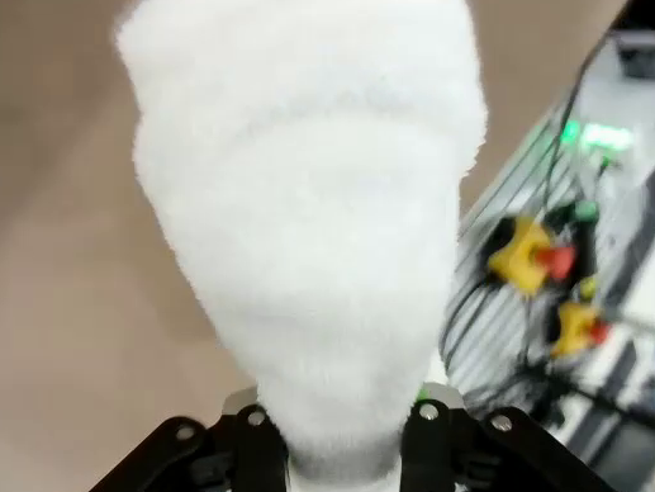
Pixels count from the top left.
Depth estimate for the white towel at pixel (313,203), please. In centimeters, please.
8
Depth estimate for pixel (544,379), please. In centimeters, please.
56
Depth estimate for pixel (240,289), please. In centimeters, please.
9
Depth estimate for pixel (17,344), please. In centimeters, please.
21
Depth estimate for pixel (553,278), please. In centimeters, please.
65
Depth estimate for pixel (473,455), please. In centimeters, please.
10
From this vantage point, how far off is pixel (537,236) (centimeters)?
54
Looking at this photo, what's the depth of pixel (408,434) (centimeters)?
11
